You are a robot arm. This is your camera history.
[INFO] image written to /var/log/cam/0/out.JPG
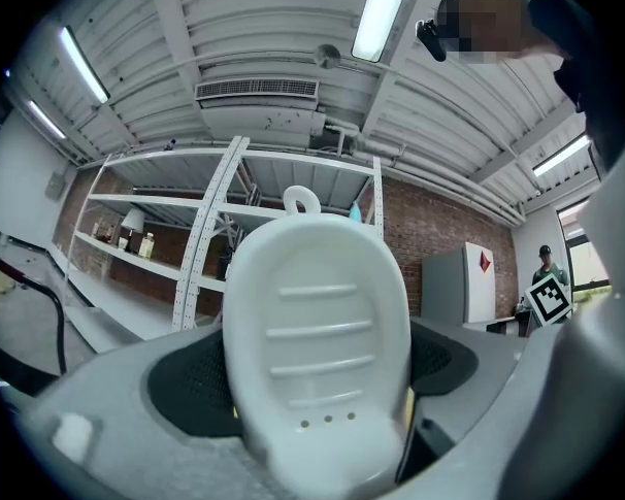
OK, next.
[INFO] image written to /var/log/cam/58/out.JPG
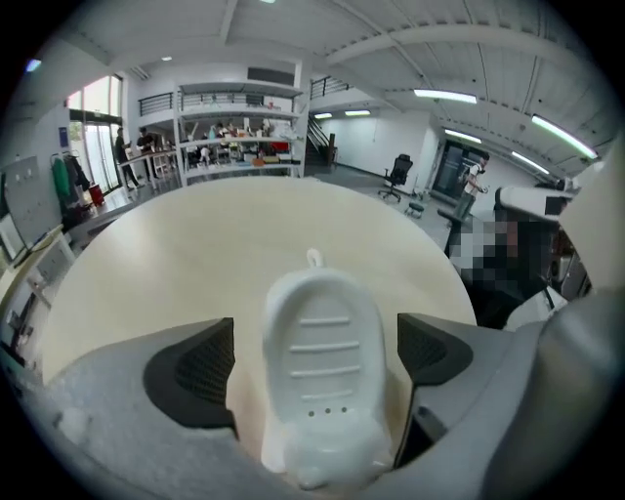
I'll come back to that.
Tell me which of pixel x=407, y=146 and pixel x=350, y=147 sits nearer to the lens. pixel x=407, y=146
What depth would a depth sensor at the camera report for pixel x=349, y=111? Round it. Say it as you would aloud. one hundred seventy-two inches
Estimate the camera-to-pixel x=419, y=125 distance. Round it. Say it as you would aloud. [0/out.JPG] forty-six inches
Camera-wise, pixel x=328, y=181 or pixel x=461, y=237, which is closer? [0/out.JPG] pixel x=328, y=181
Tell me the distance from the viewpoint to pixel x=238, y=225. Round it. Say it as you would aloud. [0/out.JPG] forty inches
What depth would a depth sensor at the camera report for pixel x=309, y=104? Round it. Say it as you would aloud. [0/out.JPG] forty-three inches
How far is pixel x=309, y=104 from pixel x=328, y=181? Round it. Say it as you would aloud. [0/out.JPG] thirty-two inches
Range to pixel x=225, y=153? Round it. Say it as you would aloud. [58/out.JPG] one hundred seventy-one inches
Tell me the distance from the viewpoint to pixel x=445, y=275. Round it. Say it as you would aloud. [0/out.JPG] forty-two inches
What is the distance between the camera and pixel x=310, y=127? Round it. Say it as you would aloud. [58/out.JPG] one hundred ninety-seven inches
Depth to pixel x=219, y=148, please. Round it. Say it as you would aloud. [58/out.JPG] one hundred sixty-two inches
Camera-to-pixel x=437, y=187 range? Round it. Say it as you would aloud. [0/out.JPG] sixty-two inches
